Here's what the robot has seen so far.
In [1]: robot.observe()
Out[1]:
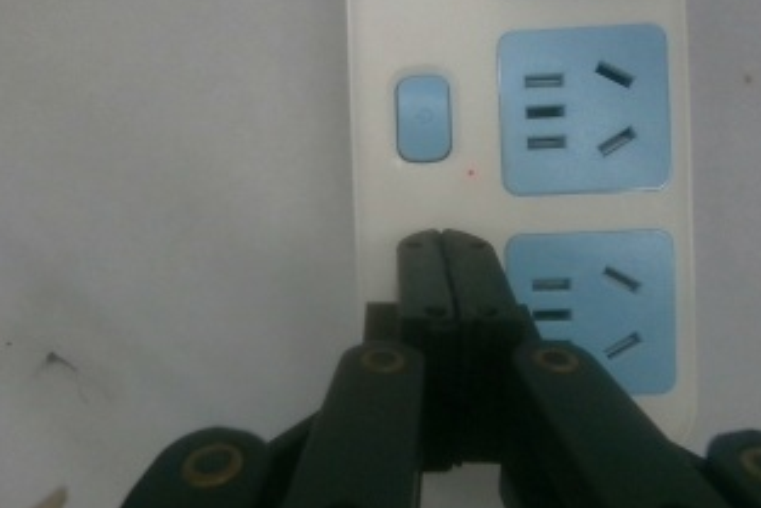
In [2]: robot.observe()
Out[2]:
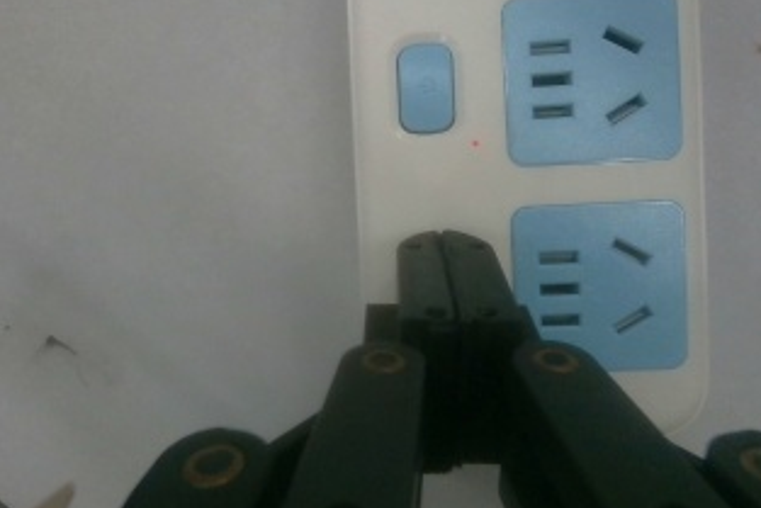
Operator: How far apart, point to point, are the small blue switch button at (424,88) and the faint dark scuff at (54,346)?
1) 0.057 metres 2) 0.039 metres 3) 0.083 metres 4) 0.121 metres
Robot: 4
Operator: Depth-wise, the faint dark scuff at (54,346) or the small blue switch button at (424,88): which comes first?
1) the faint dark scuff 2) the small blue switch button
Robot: 2
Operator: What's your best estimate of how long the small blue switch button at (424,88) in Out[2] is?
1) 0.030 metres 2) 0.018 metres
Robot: 2
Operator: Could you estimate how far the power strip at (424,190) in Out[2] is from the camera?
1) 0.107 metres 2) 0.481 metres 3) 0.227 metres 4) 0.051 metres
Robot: 1
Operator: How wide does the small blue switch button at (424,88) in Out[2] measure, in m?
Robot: 0.011 metres
